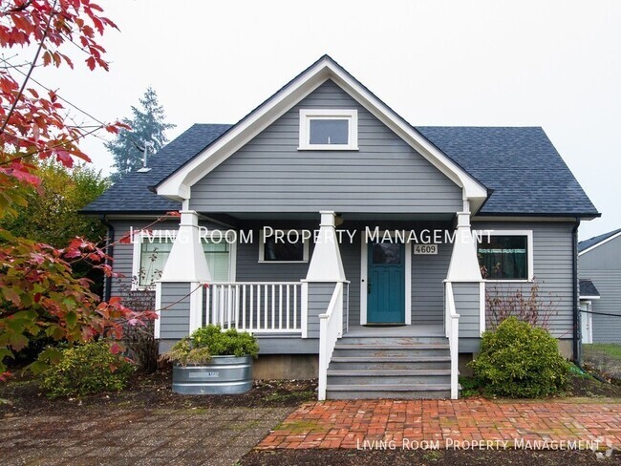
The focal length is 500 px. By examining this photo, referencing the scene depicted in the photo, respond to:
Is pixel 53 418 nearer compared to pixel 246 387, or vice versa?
pixel 53 418

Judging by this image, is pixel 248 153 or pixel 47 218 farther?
pixel 47 218

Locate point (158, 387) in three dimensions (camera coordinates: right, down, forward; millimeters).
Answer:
(-2625, 2658, 8625)

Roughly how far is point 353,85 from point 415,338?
4696 mm

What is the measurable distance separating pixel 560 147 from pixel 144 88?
43831 millimetres

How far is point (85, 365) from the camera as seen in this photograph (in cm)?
835

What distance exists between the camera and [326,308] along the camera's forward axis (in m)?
8.85

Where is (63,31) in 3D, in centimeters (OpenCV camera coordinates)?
(-131, -107, 265)

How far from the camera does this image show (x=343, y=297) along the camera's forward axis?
9.35 m

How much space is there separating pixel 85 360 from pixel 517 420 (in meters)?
6.65

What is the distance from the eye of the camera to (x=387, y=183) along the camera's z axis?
29.9ft

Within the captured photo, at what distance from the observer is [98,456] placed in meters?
5.11

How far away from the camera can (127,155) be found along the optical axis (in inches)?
1795

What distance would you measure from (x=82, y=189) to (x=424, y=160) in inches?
337

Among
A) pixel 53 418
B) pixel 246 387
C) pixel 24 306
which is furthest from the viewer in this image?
pixel 246 387

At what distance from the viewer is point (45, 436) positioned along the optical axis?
5.94 meters

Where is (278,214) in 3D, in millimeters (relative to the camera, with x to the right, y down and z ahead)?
(-632, -368, 9891)

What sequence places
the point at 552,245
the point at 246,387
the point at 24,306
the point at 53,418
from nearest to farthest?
the point at 24,306, the point at 53,418, the point at 246,387, the point at 552,245

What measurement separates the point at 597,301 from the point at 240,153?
1857 cm

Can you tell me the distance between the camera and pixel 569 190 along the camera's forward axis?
11508 millimetres

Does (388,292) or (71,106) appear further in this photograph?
(388,292)

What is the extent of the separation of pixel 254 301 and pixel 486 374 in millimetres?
5137

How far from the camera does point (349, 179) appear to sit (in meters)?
9.15
